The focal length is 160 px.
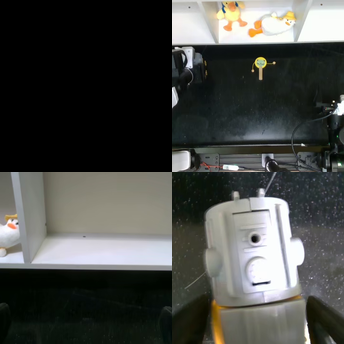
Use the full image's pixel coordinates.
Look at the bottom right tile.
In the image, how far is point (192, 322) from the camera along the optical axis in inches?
2.63

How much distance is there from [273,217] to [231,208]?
22 mm

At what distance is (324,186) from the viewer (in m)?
0.161

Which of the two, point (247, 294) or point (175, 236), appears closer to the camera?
point (247, 294)

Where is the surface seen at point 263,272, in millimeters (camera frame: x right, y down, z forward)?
(3, 7, 76)

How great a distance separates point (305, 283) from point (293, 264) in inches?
2.84

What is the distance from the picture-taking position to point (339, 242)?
157 mm

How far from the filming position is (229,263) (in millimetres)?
76

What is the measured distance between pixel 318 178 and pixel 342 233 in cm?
6.0

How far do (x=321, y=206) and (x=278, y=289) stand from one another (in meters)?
0.117

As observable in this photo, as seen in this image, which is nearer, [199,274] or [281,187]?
[199,274]

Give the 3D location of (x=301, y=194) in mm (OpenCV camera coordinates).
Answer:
(43, -63, 156)

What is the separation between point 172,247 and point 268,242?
0.098 meters

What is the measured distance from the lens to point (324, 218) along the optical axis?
0.516ft

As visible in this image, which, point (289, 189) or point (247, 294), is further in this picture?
point (289, 189)

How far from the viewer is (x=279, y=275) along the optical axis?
3.15 inches

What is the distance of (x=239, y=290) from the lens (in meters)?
0.075

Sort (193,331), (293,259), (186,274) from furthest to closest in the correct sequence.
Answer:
(186,274) → (293,259) → (193,331)

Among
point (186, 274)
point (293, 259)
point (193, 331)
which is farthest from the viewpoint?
point (186, 274)

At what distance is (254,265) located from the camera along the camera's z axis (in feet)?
0.247

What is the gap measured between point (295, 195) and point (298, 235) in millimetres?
41

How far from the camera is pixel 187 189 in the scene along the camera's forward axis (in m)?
0.141

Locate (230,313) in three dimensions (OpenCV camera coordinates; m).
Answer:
(-0.013, 0.027, 0.074)
